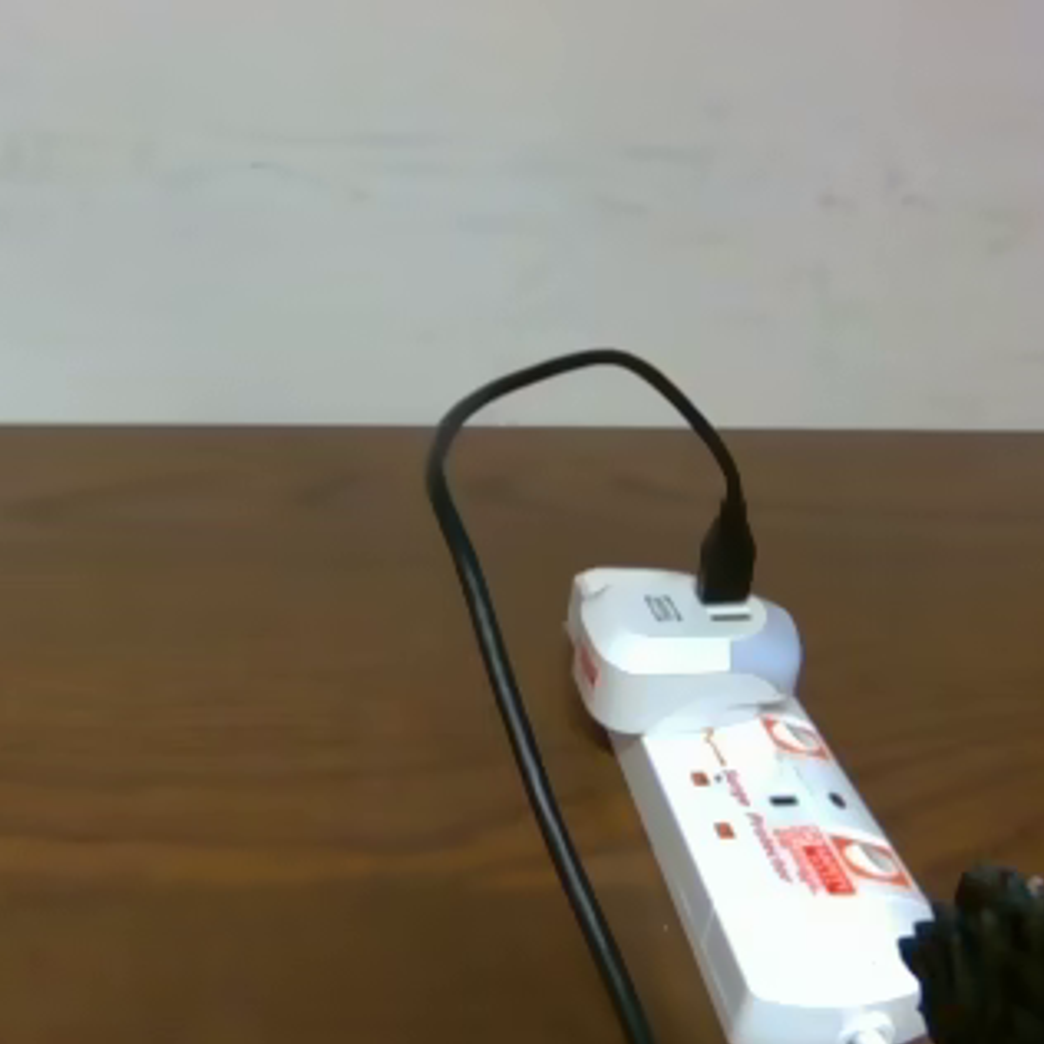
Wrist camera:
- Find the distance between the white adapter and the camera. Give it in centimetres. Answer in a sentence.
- The white adapter sits 29 centimetres from the camera.
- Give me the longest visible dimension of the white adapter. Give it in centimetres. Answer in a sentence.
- The actual length of the white adapter is close to 15 centimetres.
